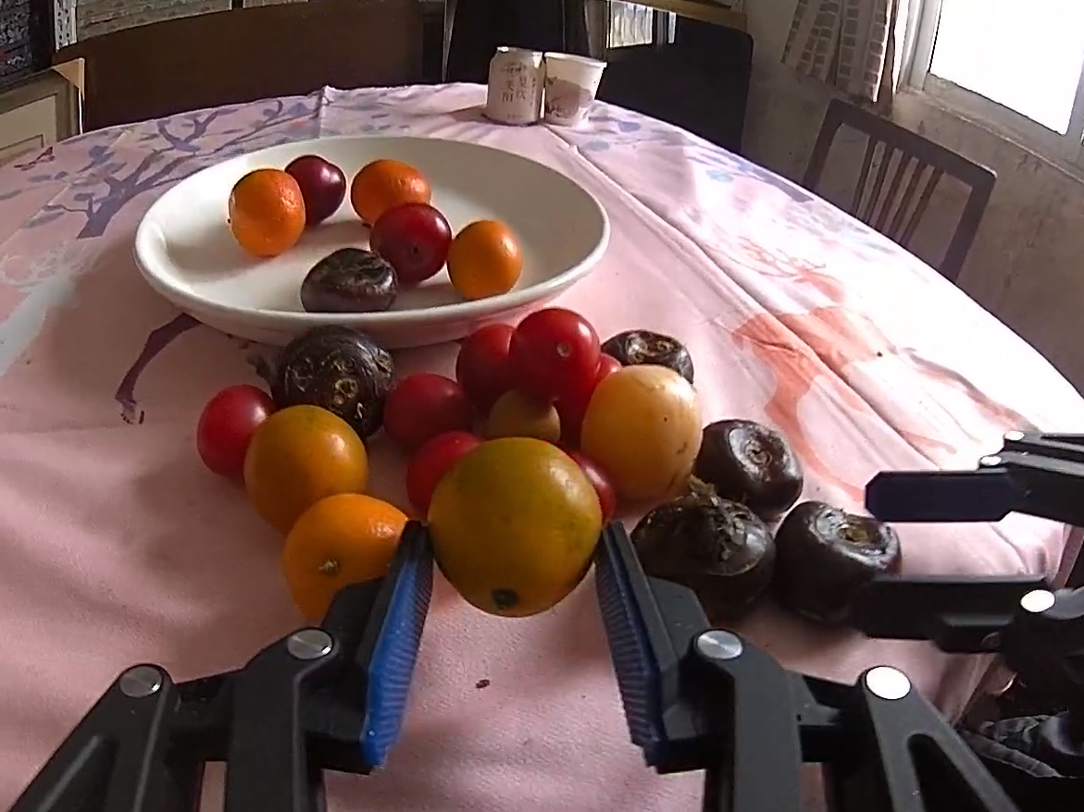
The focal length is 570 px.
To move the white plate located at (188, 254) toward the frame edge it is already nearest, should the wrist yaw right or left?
right
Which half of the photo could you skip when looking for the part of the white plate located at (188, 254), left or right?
right
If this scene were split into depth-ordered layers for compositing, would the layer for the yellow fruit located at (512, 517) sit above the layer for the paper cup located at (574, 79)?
yes
